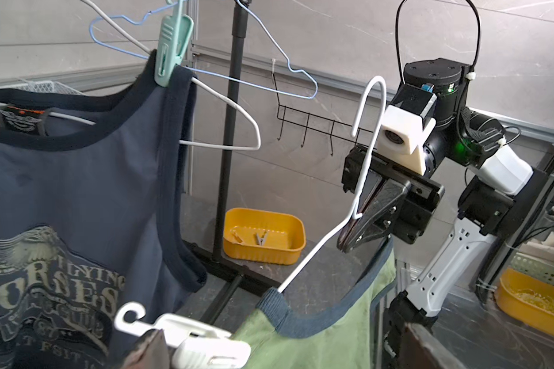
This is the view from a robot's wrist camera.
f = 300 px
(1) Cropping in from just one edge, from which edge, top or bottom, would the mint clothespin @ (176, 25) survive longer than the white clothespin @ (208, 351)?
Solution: bottom
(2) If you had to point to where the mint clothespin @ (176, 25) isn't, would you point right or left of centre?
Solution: right
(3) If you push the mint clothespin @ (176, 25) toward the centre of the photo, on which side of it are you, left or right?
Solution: left
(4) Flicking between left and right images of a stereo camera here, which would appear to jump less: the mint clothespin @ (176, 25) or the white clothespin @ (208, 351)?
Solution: the mint clothespin
